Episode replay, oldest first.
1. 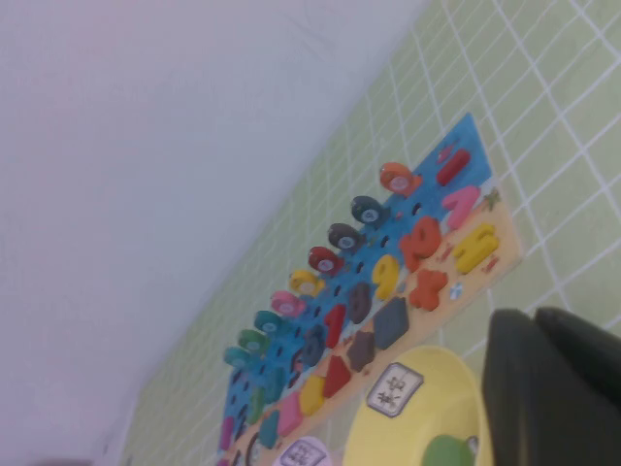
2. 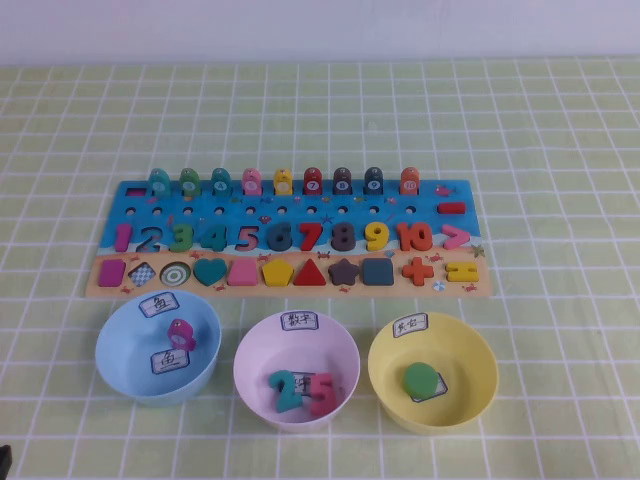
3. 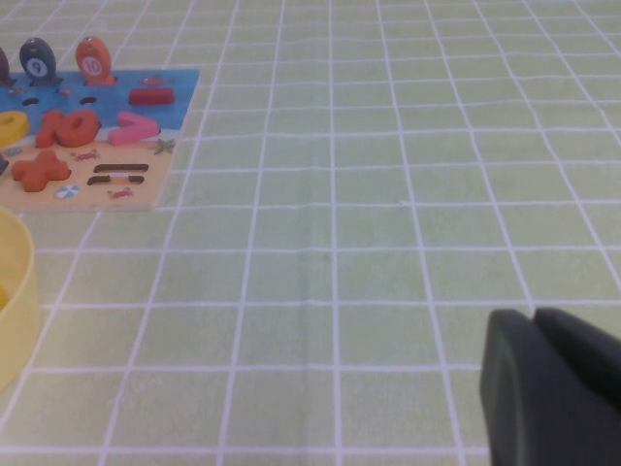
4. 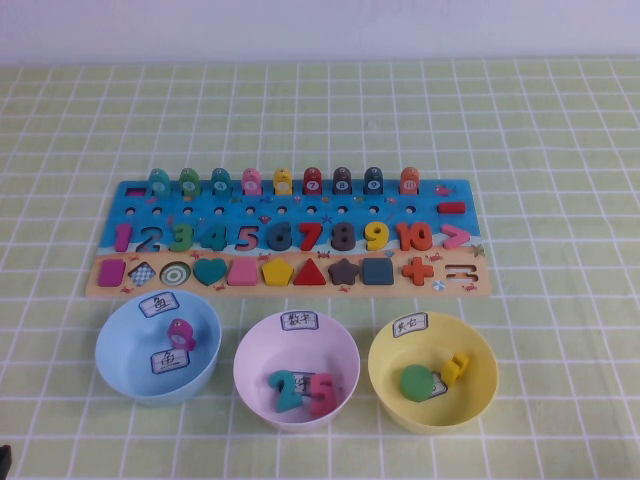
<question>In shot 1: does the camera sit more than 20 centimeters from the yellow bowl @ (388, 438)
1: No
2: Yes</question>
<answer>2</answer>
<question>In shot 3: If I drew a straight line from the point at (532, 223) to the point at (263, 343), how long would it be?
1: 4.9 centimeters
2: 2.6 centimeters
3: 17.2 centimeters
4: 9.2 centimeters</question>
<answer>3</answer>
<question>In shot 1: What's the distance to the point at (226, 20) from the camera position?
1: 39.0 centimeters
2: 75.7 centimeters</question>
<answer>2</answer>
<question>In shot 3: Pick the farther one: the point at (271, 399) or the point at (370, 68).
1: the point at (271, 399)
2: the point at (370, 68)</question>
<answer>2</answer>
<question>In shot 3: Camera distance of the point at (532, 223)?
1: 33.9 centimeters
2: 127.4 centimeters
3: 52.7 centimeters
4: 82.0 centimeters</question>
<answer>1</answer>
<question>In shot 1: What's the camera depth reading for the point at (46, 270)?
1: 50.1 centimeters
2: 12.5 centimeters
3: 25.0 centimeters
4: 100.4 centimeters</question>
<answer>4</answer>
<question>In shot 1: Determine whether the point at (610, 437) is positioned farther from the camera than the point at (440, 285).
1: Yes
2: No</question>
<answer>2</answer>
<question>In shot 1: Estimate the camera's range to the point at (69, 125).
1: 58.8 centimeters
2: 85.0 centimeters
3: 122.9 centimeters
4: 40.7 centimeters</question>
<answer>2</answer>
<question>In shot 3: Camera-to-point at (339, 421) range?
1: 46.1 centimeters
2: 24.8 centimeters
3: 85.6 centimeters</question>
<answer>2</answer>
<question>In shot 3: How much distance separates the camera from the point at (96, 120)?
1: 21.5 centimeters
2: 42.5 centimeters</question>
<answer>2</answer>
